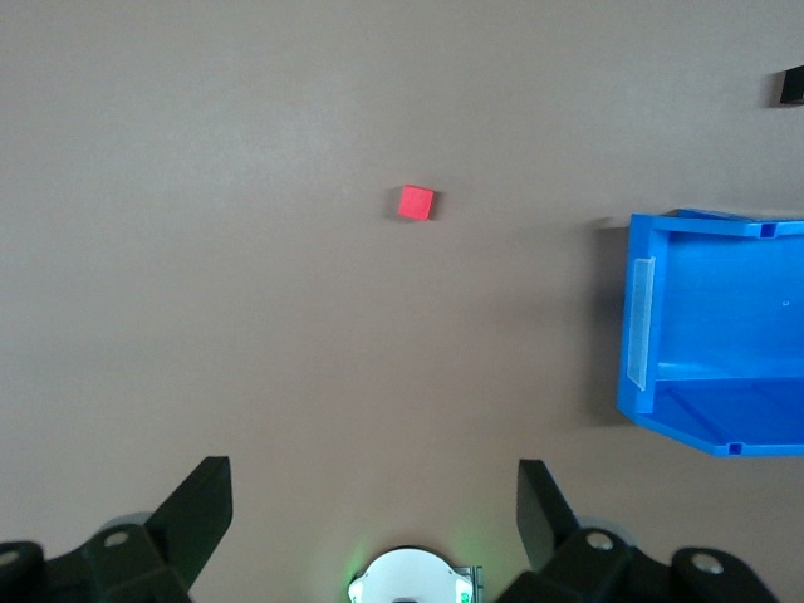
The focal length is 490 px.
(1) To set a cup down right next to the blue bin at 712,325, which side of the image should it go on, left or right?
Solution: Right.
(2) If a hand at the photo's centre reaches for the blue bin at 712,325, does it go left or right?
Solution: Right.
